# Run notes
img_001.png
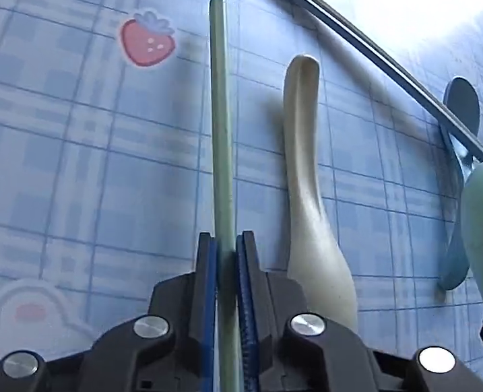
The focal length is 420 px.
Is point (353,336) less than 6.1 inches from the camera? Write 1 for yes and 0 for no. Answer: 1
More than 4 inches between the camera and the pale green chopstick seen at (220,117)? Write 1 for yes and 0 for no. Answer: 1
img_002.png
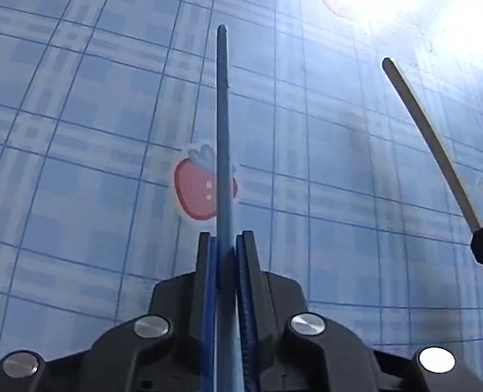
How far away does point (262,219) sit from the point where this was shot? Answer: 6.2 inches
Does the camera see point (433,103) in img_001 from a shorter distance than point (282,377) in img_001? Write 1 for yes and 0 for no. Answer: 0
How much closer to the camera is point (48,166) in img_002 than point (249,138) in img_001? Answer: 1.6 inches
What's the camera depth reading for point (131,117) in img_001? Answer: 5.9 inches
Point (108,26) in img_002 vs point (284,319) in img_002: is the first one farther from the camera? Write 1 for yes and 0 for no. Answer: 1
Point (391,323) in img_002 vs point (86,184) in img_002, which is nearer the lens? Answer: point (86,184) in img_002
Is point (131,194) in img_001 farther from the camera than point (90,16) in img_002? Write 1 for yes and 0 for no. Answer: 0
